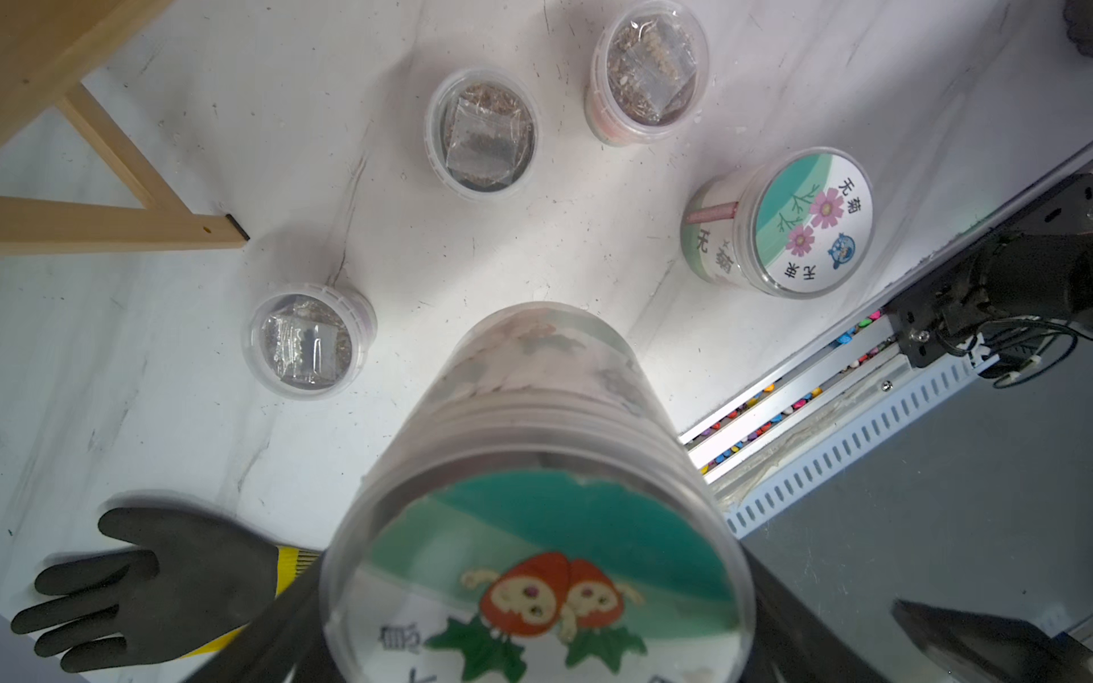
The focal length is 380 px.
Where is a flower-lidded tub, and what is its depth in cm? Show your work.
Pixel: (776, 231)
Opposite edges: (760, 166), (801, 298)
Span in pixels = √((801 - 760)² + (298 - 166)²) = 138 px
Real span ≈ 8.0 cm
Distance = focal length · real span / span in pixels = 380 · 8.0 / 138 = 22.0 cm
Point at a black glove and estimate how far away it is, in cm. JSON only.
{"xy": [172, 593], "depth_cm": 30.4}
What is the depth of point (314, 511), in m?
0.33
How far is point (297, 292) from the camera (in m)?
0.23
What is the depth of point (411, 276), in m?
0.29
